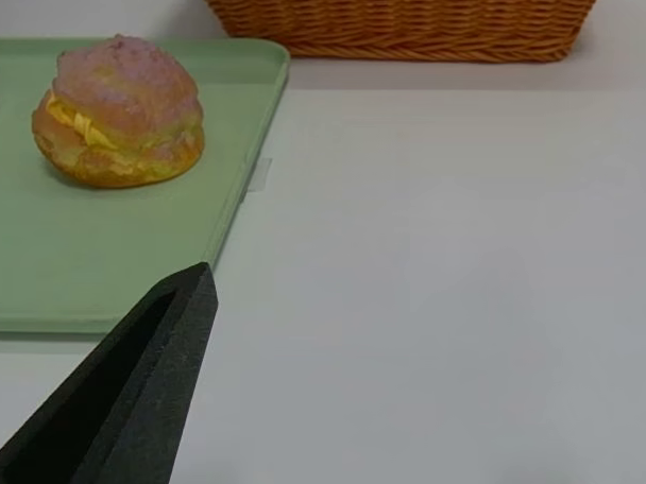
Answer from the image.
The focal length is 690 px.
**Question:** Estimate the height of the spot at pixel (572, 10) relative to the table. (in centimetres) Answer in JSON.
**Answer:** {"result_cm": 3.9}

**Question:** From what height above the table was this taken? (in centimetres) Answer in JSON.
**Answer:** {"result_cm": 18.6}

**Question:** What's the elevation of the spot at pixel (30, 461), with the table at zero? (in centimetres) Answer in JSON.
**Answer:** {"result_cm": 12.1}

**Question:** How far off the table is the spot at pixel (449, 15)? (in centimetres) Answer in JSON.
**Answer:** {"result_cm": 3.4}

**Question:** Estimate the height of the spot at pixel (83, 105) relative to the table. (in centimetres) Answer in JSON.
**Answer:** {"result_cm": 4.3}

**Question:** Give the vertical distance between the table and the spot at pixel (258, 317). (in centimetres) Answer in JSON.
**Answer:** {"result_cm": 0.0}

